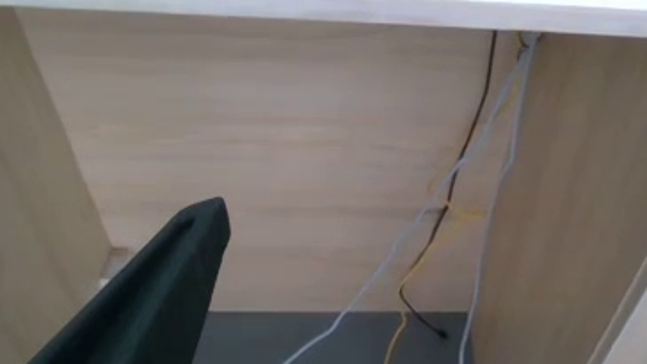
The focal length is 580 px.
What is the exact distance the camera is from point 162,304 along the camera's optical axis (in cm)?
10.3

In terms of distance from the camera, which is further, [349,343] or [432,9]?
[349,343]

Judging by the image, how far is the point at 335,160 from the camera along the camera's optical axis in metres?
1.086

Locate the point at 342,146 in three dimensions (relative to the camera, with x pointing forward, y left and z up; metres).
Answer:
(1.067, -0.037, 0.062)

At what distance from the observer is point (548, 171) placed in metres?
0.815

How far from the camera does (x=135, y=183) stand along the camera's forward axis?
1.156m

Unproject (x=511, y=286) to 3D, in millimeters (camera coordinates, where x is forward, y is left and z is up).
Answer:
(986, -329, -183)

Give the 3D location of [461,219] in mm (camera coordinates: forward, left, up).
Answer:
(1159, -279, -75)

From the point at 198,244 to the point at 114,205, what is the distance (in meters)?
1.143

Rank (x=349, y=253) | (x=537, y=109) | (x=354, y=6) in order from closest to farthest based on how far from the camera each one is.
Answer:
(x=354, y=6) → (x=537, y=109) → (x=349, y=253)

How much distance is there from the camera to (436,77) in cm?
96.1

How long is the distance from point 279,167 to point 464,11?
77.2 centimetres

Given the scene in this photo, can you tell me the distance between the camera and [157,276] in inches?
4.30

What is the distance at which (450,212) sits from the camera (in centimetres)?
114.6

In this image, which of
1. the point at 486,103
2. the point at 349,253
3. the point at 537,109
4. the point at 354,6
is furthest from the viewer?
the point at 349,253

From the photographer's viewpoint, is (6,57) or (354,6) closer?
(354,6)

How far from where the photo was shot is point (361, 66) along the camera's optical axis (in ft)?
3.153

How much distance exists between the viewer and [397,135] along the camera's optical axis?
3.413 feet

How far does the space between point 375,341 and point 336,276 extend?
17.6 cm

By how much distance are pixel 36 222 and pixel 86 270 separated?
0.592ft

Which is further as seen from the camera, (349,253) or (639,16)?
(349,253)

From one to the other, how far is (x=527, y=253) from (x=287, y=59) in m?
0.489

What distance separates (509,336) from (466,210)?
0.269 meters
